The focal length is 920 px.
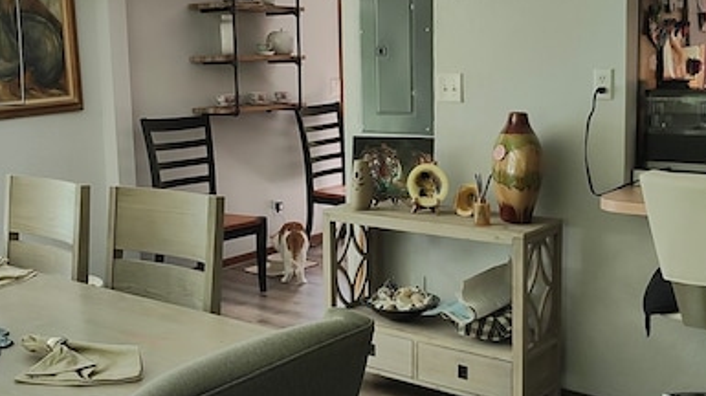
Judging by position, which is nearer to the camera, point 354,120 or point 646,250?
point 646,250

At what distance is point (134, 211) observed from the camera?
2591mm

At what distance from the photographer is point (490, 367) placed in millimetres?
3274

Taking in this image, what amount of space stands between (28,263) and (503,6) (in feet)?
6.27

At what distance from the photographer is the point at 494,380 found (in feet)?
10.7

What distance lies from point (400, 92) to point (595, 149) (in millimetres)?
863

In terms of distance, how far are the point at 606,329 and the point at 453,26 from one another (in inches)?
50.5

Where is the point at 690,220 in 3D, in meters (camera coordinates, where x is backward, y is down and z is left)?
(-2.50, 0.06, -0.91)

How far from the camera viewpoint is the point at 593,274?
11.2 feet

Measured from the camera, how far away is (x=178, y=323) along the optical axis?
2108mm

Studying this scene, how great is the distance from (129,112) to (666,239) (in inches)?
132

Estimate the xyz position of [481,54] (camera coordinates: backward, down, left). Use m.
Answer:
(-3.54, -0.55, -0.49)

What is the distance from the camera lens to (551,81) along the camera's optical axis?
11.1ft

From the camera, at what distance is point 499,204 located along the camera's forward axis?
337 cm

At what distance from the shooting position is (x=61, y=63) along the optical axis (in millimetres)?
4813

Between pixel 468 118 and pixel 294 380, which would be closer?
pixel 294 380

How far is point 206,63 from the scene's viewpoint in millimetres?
5514

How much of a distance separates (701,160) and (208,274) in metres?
1.79

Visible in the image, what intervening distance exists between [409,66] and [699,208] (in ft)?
5.12

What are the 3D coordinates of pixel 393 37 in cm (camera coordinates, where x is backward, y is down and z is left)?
(-377, -66, -17)

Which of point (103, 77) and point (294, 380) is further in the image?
point (103, 77)

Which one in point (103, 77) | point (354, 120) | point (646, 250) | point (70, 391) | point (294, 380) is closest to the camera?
point (294, 380)

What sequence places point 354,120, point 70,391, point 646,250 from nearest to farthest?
1. point 70,391
2. point 646,250
3. point 354,120
